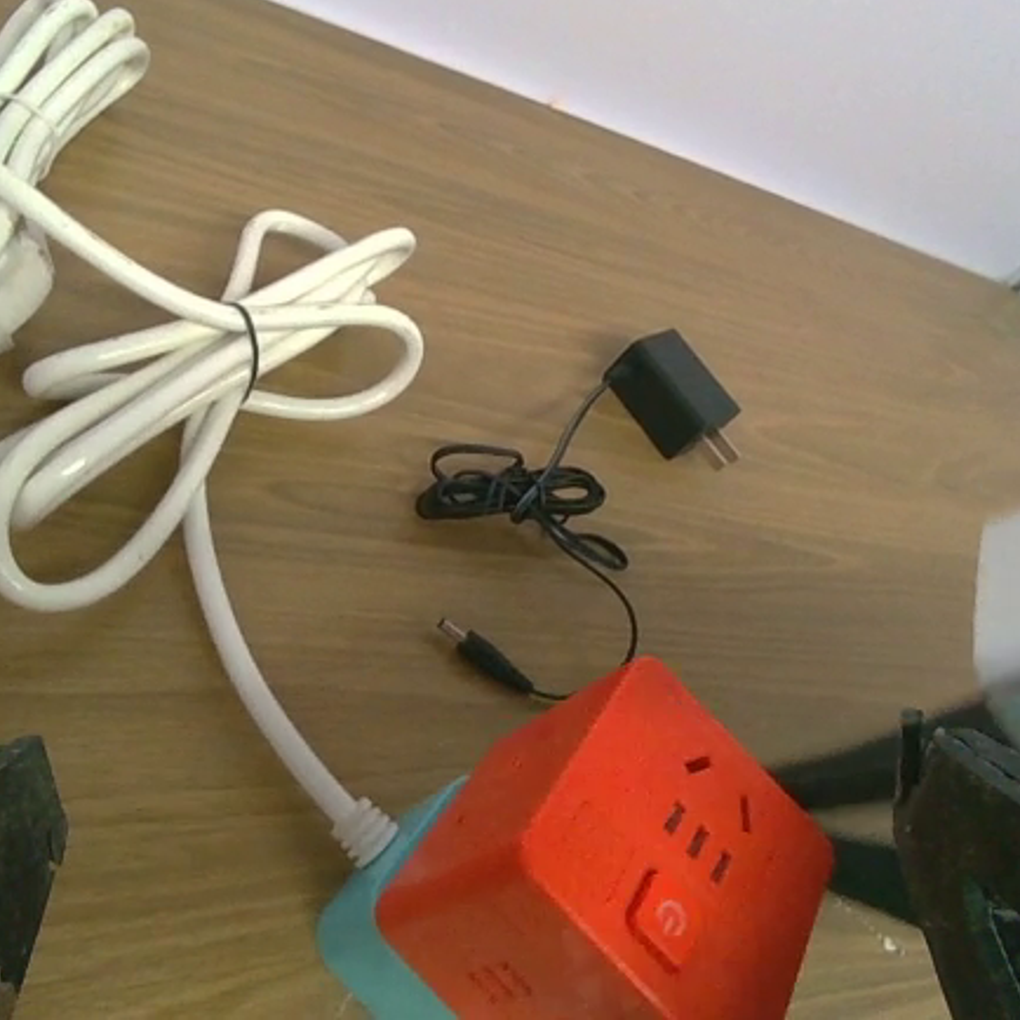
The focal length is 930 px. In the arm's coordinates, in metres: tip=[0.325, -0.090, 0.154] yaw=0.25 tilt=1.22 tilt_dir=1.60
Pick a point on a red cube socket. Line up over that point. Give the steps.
Red cube socket: pixel (619, 868)
Going straight down, the gripper lands: below the image
Offset right in the image ~ 0.059 m
Offset up in the image ~ 0.015 m
Image right, in the arm's axes = (cos(yaw), sin(yaw)) = (cos(0.25), sin(0.25)) = (0.969, 0.247)
Image up, in the arm's axes = (-sin(yaw), cos(yaw)) = (-0.247, 0.969)
Move = offset right * image right + offset up * image up = 0.059 * (0.969, 0.247) + 0.015 * (-0.247, 0.969) = (0.053, 0.029) m
Target = tip + move = (0.325, -0.090) + (0.053, 0.029) = (0.378, -0.061) m
Length of the move = sqrt(0.053**2 + 0.029**2) = 0.060 m
Already lined up (within 0.02 m)? 0.060 >= 0.02, so no
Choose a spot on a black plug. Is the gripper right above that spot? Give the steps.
Black plug: pixel (659, 379)
Going straight down, the gripper lands: below the image
Offset right in the image ~ 0.156 m
Offset up in the image ~ 0.244 m
Image right, in the arm's axes = (cos(yaw), sin(yaw)) = (cos(0.25), sin(0.25)) = (0.969, 0.247)
Image up, in the arm's axes = (-sin(yaw), cos(yaw)) = (-0.247, 0.969)
Move = offset right * image right + offset up * image up = 0.156 * (0.969, 0.247) + 0.244 * (-0.247, 0.969) = (0.091, 0.275) m
Target = tip + move = (0.325, -0.090) + (0.091, 0.275) = (0.416, 0.185) m
Length of the move = sqrt(0.091**2 + 0.275**2) = 0.290 m
Lined up (within 0.02 m)? 0.290 >= 0.02, so no
